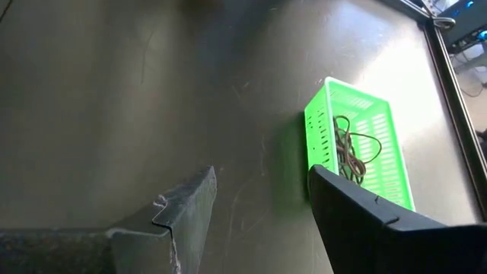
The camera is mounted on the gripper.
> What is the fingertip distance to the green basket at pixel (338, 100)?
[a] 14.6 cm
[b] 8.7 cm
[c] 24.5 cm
[c]
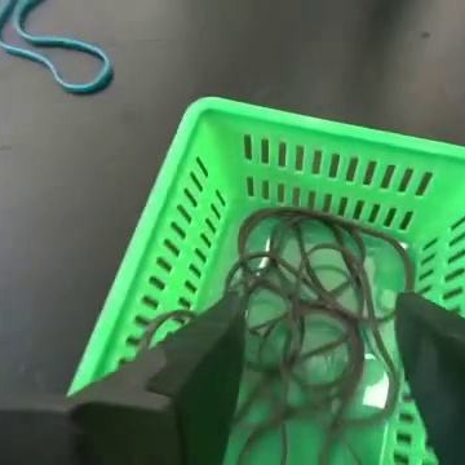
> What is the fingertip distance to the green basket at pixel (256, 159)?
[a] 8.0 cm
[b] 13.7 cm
[a]
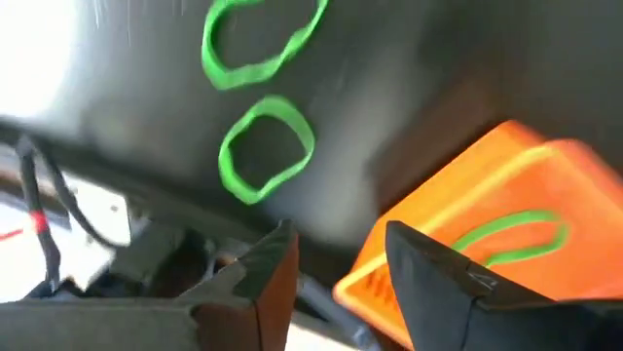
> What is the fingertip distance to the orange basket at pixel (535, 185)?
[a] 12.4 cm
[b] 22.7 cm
[a]
